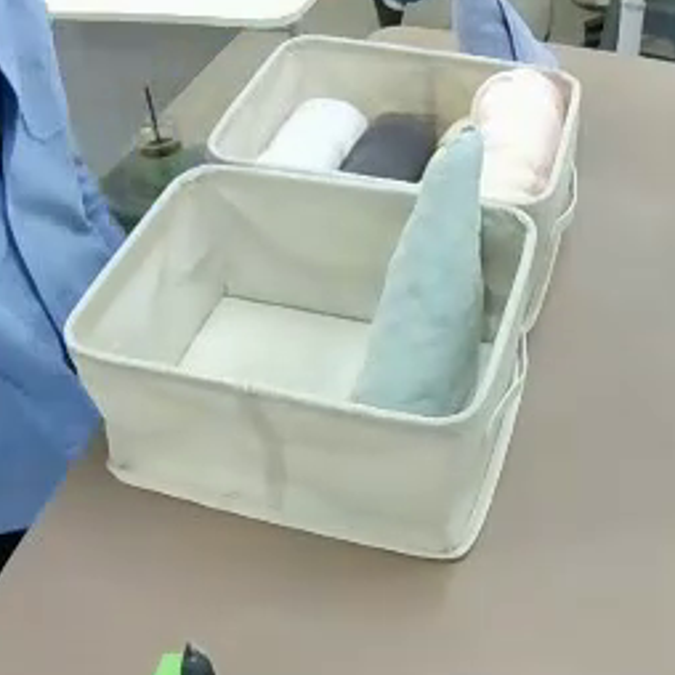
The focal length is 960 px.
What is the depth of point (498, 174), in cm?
72.7
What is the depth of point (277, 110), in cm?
87.2
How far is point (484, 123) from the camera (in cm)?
78.6
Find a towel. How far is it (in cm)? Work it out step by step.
Pixel: (426, 333)
Opposite edges: (391, 260), (481, 284)
Size in pixels = sqrt((481 - 391)**2 + (284 - 260)**2) = 93 px
Real size ~ 6.6 cm
Distance = focal length * real size / size in pixels = 960 * 6.6 / 93 = 68.1 cm
